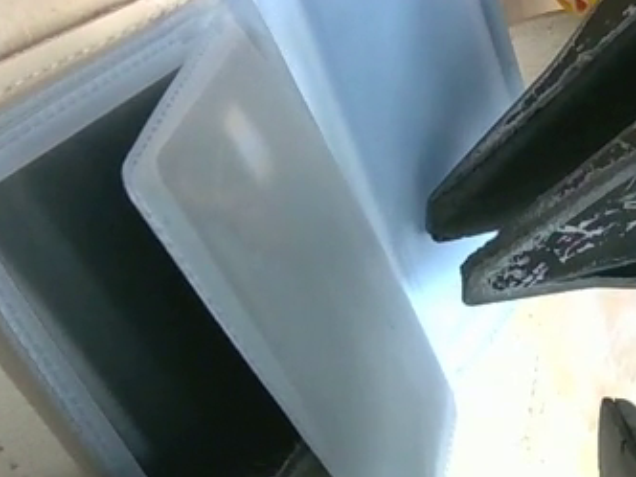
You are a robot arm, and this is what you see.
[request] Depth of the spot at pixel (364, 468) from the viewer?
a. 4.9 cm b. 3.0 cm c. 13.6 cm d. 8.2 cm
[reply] c
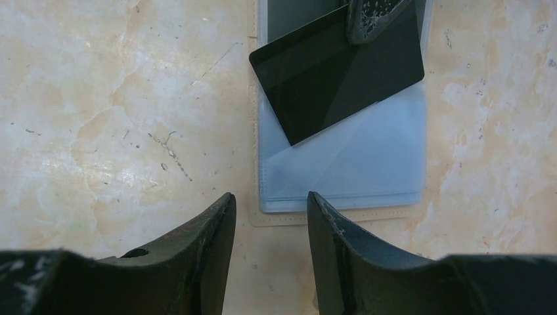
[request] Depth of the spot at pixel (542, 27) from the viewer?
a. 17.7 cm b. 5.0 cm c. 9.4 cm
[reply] a
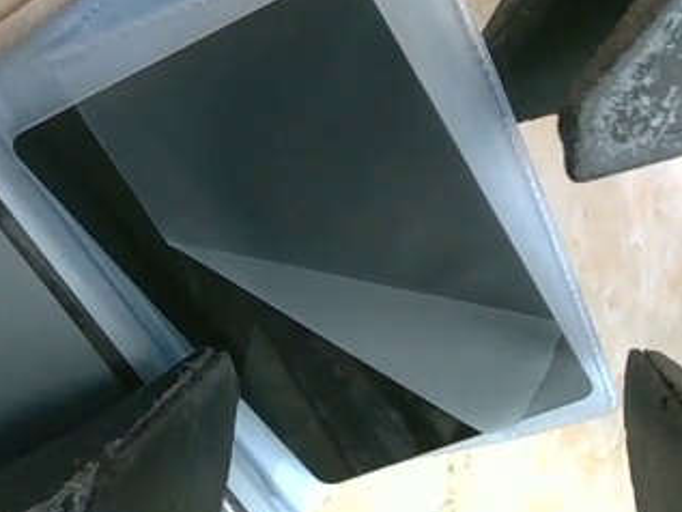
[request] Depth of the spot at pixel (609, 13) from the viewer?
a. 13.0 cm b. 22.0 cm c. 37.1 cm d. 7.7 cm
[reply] a
